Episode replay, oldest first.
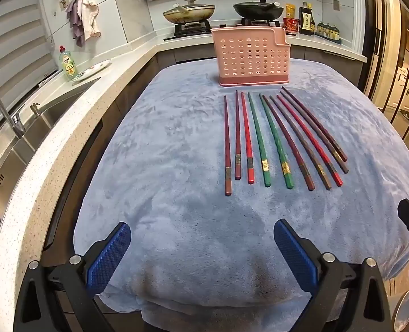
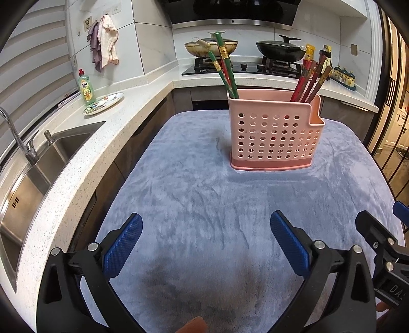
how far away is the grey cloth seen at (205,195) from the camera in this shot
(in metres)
0.276 m.
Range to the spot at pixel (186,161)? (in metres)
0.345 m.
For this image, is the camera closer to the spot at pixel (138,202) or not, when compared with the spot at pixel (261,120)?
No.
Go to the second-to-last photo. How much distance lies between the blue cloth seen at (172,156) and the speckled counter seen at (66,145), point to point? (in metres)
0.189 m.
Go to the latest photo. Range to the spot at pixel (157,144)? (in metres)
0.408 m.
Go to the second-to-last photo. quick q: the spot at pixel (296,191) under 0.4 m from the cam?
Yes.
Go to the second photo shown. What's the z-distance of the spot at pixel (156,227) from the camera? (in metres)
0.237 m.
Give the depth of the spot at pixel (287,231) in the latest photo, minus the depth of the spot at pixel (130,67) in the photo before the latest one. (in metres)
-0.383 m.
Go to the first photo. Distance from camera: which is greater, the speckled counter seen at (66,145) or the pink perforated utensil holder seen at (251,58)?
The pink perforated utensil holder.
